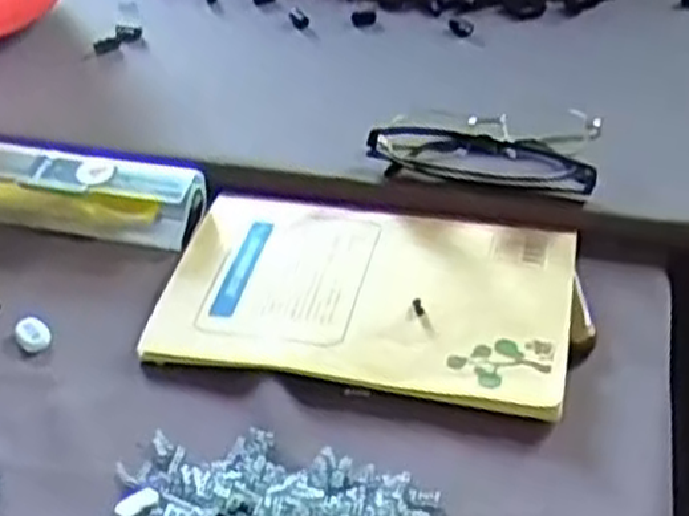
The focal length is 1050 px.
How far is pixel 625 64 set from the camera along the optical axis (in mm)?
759

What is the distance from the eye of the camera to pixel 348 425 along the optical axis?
0.491 meters

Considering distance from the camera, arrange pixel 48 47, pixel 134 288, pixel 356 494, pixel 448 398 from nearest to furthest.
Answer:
pixel 356 494 < pixel 448 398 < pixel 134 288 < pixel 48 47

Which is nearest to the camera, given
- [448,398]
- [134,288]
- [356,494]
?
[356,494]

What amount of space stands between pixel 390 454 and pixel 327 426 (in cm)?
3.4

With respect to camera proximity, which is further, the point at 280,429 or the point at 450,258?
the point at 450,258

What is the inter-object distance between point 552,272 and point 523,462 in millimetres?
129

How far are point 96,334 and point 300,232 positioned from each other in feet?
0.421

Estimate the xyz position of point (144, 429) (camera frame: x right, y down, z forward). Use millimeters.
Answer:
(-94, 80, 493)

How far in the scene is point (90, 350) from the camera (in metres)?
0.537

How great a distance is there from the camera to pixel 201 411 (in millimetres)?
501

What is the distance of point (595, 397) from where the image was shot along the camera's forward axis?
505mm

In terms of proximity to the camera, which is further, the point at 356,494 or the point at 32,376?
the point at 32,376

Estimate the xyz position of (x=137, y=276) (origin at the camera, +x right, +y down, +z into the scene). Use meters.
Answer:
(-0.114, 0.010, 0.579)

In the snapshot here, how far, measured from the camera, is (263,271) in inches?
22.32

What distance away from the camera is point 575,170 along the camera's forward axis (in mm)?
595

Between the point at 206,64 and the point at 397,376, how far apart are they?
0.398 meters

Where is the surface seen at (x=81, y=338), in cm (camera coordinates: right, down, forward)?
(-13.6, 4.2, 54.4)

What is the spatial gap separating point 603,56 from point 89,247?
1.270 feet

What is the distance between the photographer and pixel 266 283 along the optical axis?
55.9 cm

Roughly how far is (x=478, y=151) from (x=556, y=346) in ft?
0.499

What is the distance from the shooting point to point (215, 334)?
0.533 metres

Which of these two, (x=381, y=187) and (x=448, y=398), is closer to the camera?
(x=448, y=398)
